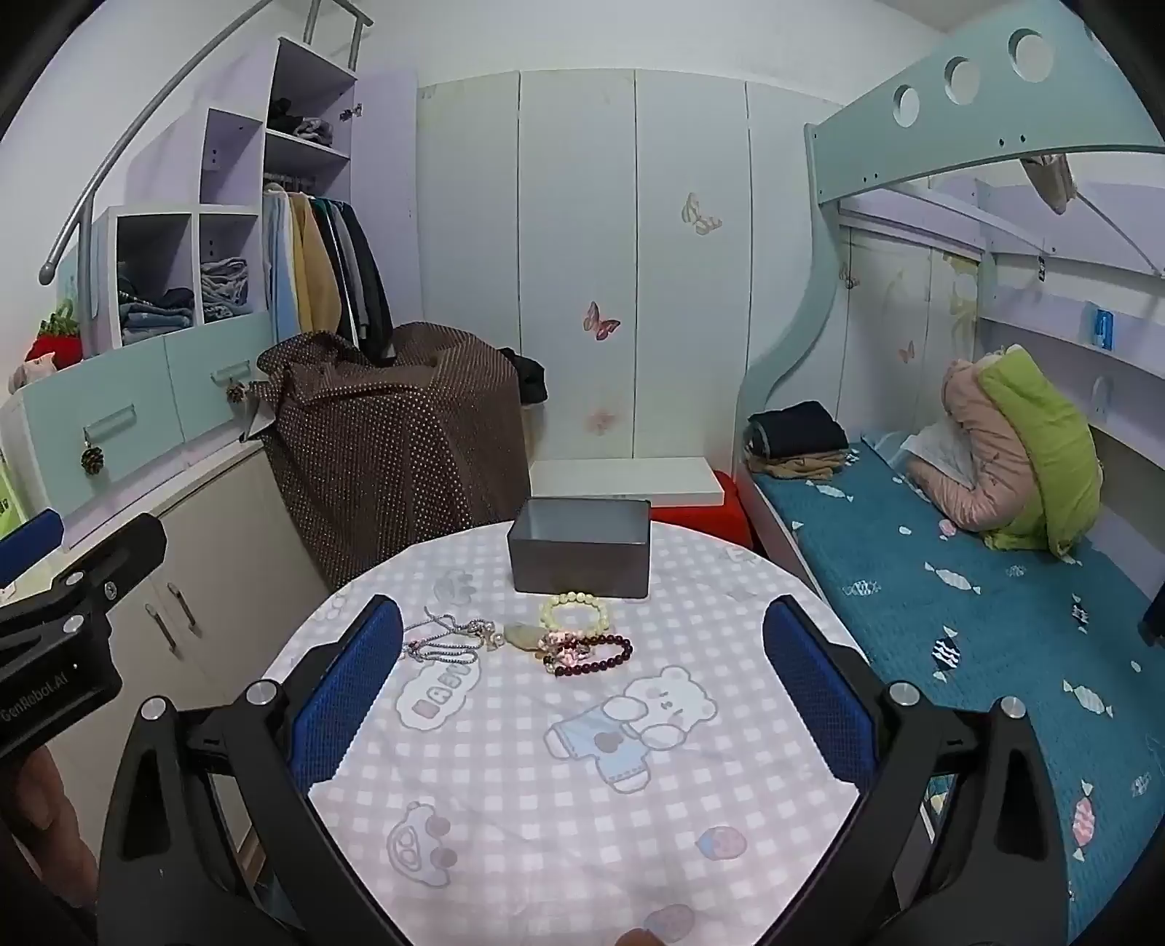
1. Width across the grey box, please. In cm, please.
14.3 centimetres.
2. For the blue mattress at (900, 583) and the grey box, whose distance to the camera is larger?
The blue mattress.
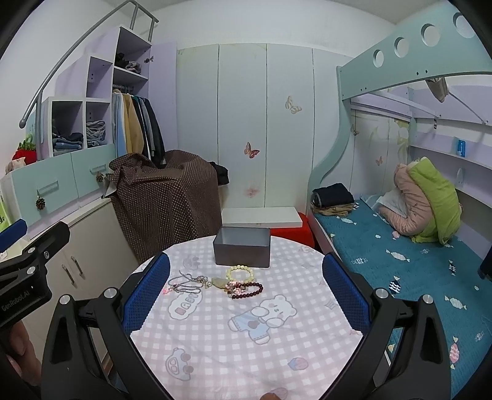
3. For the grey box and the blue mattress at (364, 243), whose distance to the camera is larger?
The blue mattress.
